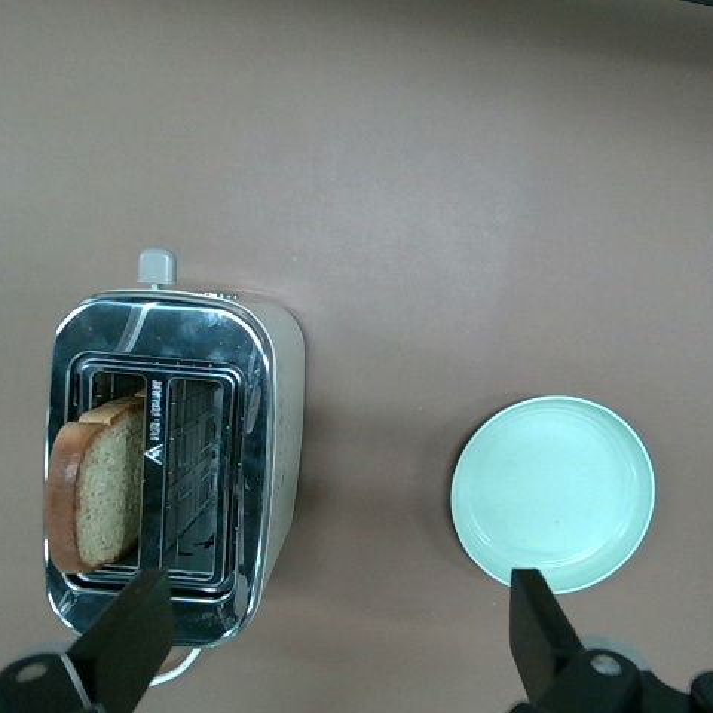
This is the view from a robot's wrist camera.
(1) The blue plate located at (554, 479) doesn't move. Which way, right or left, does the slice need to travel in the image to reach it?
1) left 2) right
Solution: 2) right
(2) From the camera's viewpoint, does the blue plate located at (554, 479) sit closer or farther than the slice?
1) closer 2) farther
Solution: 2) farther
